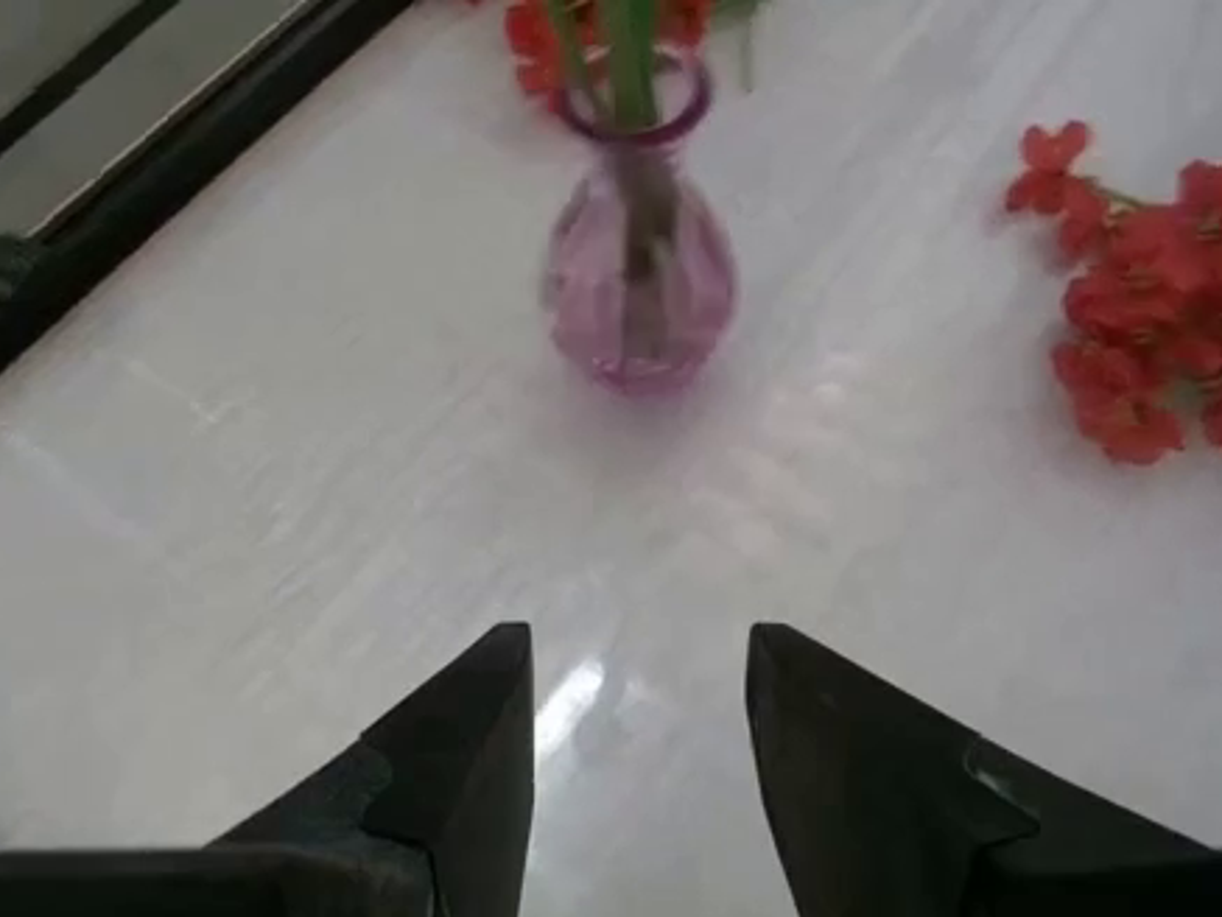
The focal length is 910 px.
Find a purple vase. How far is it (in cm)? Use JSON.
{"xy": [638, 283], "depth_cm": 25.7}
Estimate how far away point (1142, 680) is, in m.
0.254
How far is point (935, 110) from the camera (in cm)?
34.3
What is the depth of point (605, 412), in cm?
30.2
